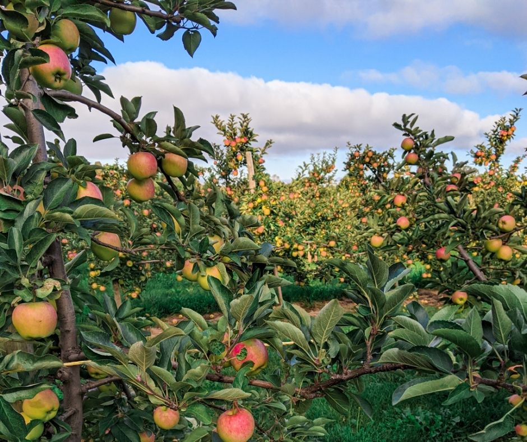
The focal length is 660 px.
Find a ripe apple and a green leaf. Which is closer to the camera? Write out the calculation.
Ripe apple: at (52, 68), depth ~ 111.6 cm
Green leaf: at (424, 387), depth ~ 87.6 cm
Compare the depths: 87.6 < 111.6
Answer: green leaf
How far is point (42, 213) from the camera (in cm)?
111.7
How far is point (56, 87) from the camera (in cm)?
115.9
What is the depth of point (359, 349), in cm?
104.1
